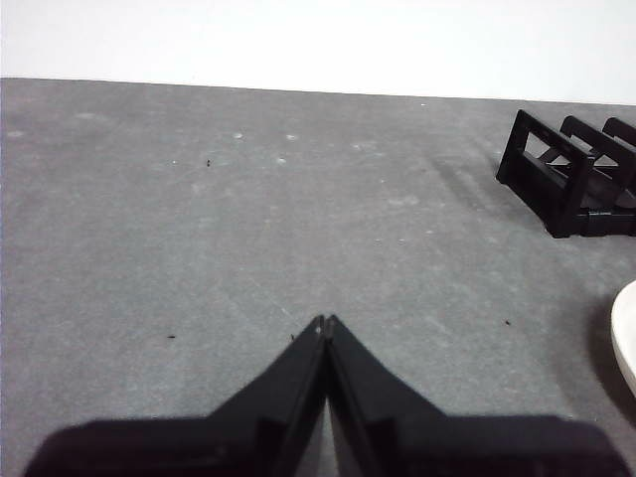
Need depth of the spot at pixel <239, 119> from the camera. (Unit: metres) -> About 0.592 m.
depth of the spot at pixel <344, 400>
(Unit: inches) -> About 3.6 in.
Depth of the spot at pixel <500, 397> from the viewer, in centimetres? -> About 25.9 cm.
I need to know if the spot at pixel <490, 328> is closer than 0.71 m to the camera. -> Yes.
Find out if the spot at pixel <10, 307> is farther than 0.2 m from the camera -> Yes.
